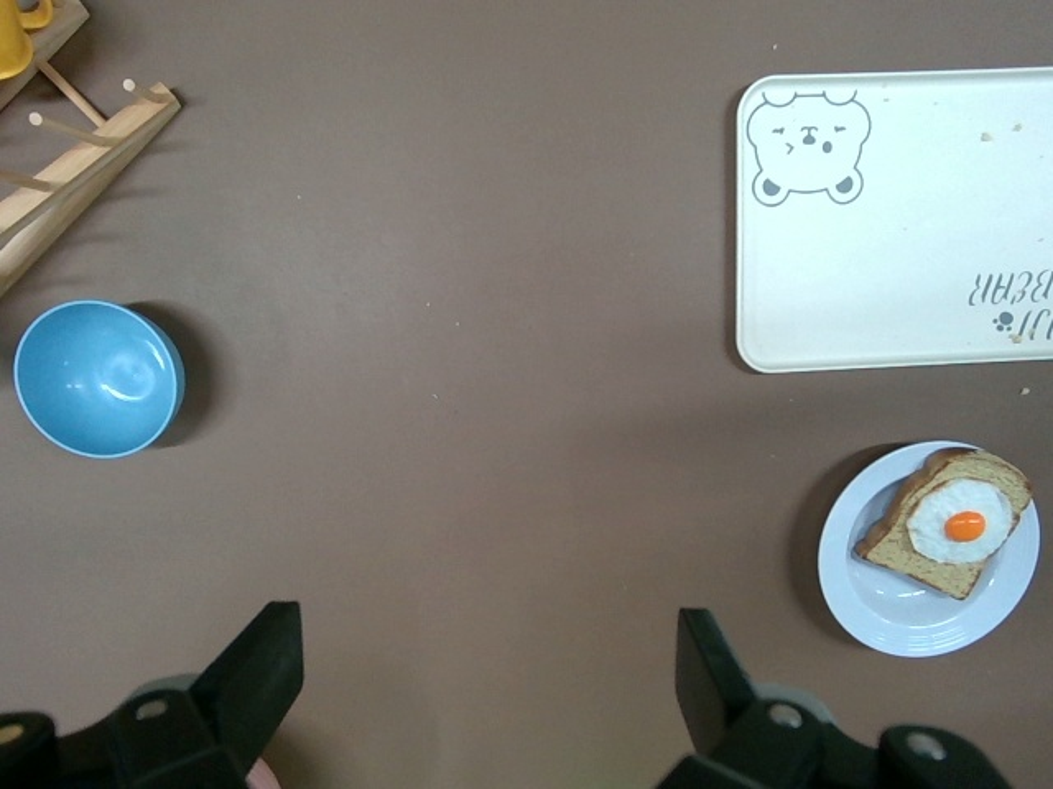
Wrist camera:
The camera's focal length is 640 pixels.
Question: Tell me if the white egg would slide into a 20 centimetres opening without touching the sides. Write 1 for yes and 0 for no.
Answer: 1

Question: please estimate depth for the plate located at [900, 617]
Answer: 63.2 centimetres.

